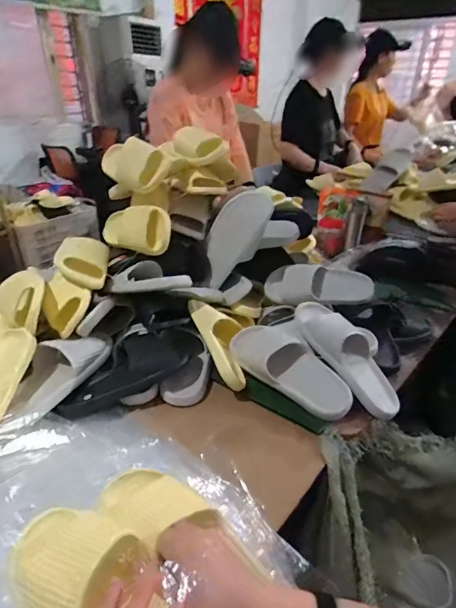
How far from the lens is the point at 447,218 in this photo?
4.779 ft

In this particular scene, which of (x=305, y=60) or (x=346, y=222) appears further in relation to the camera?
(x=305, y=60)

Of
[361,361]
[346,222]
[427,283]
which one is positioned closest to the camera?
[361,361]

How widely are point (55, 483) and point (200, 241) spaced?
25.83 inches

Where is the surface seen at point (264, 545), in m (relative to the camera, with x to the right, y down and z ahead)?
(0.041, 0.266, 0.412)

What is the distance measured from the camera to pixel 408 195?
6.695 feet

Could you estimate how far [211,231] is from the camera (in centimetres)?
102.0

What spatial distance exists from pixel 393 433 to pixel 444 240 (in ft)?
3.298

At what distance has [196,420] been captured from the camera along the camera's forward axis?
29.71 inches

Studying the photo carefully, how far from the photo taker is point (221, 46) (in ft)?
5.219

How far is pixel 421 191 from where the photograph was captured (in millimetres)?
1977

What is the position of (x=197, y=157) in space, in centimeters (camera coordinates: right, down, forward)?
(-7.2, -34.4, 97.5)

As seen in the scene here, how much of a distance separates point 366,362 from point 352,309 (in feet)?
0.804

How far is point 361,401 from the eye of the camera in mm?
743

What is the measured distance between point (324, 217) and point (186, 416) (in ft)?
4.254

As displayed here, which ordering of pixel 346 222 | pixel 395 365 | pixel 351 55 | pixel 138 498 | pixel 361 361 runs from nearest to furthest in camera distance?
pixel 138 498, pixel 361 361, pixel 395 365, pixel 346 222, pixel 351 55

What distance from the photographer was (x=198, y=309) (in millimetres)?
865

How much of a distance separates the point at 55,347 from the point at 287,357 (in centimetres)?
45.1

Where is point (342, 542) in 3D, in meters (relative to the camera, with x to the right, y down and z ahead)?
(0.202, 0.422, 0.661)

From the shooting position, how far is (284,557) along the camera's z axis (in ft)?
1.336

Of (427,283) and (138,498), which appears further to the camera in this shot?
(427,283)

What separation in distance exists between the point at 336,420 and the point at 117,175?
0.740 metres

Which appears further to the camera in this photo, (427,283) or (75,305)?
(427,283)
